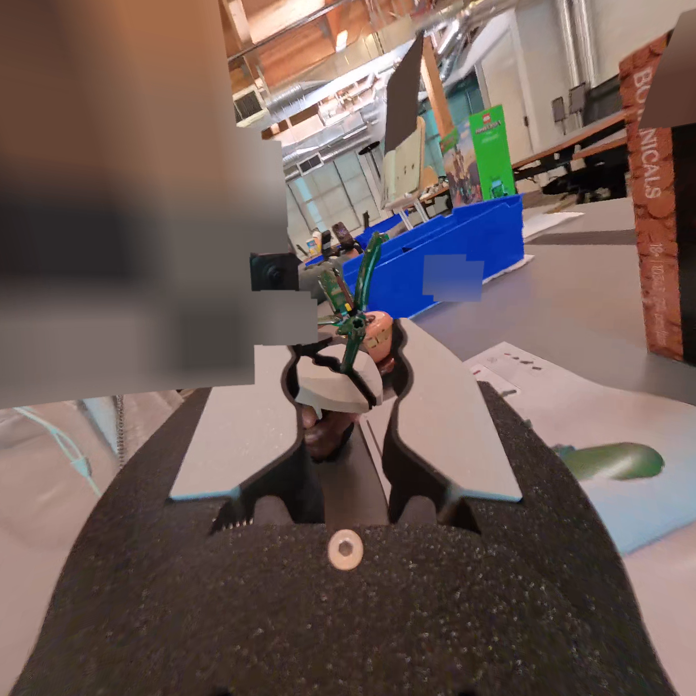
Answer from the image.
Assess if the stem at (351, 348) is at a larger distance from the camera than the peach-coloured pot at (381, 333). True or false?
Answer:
False.
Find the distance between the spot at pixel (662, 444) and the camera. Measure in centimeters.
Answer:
The spot at pixel (662, 444) sits about 14.9 centimeters away.
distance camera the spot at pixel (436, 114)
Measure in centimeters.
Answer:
Approximately 448.7 centimeters.
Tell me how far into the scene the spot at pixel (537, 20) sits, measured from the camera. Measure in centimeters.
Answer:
It's roughly 406.5 centimeters from the lens.
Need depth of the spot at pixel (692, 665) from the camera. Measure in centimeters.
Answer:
Depth: 10.0 centimeters.
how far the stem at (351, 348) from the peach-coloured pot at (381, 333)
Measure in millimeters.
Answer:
They're about 168 millimeters apart.
